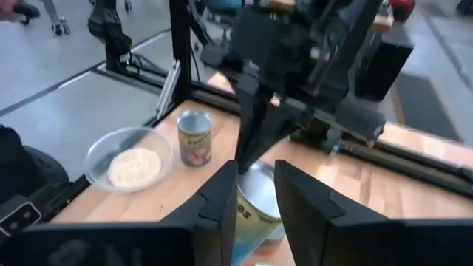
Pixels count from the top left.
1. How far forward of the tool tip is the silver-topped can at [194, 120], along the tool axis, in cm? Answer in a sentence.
The along-axis distance from the fingertips to the silver-topped can at [194, 120] works out to 33.7 centimeters.
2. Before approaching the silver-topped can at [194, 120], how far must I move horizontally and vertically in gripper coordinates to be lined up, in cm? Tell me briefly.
Move the gripper 9.0 centimeters left and 8.3 centimeters down.
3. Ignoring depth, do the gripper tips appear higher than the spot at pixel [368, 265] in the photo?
Yes.
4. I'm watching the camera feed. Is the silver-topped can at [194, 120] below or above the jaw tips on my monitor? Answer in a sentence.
In the picture, the silver-topped can at [194, 120] is above the jaw tips.
